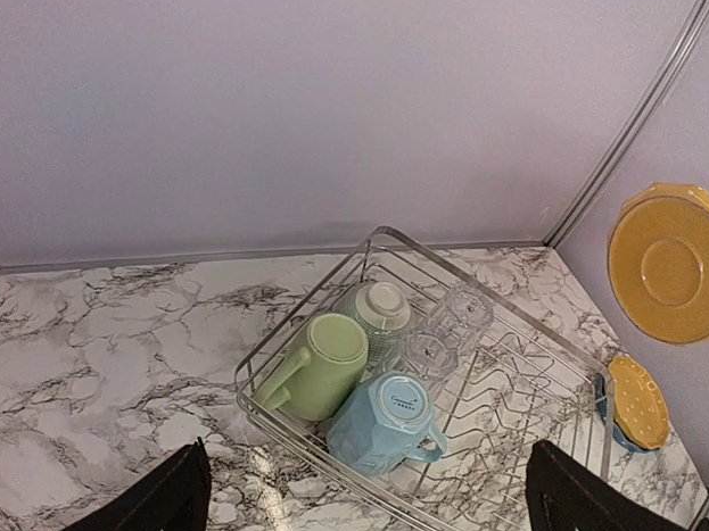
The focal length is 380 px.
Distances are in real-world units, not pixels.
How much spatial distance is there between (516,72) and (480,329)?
0.378m

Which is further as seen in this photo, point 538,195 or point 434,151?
point 538,195

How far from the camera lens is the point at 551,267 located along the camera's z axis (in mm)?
794

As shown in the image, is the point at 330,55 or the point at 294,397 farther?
the point at 330,55

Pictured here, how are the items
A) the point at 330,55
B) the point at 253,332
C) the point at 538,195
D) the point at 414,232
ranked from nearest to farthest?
the point at 330,55 < the point at 253,332 < the point at 414,232 < the point at 538,195

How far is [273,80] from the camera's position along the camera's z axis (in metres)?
0.396

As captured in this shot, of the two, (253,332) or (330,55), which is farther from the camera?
(253,332)

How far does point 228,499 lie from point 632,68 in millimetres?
926

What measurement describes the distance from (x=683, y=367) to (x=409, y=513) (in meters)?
0.652

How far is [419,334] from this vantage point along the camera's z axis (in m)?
0.397

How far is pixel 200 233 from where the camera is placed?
0.521 m

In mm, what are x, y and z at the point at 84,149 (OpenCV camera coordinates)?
(-317, -136, 361)

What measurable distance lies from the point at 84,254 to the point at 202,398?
0.925 ft

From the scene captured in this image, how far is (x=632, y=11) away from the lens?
1.432ft

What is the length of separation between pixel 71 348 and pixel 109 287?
0.103 meters

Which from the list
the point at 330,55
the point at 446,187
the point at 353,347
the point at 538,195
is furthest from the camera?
the point at 538,195

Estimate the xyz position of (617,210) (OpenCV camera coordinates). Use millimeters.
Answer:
(596, -126, 727)

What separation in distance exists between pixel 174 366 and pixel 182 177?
0.759 feet

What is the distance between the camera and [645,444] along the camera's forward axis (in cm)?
46.4

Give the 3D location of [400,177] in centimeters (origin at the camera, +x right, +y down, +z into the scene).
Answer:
(6.9, -13.4, 57.7)

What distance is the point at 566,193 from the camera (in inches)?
30.27

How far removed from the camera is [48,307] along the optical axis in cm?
38.7

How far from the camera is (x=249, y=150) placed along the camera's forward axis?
0.455 metres
